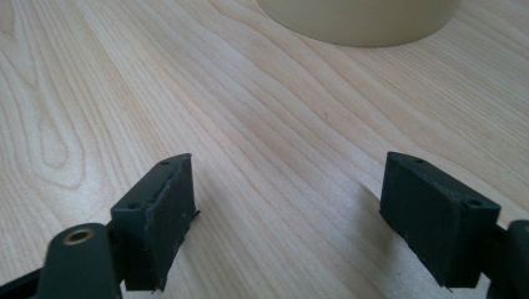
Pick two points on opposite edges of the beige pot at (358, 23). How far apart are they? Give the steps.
True span: about 9.4 cm
Opposite edges: (280, 23), (444, 23)
Span in the image = 444 - 280 = 164 px
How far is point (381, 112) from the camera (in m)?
0.13
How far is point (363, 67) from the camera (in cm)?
14.1
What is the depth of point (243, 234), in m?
0.10
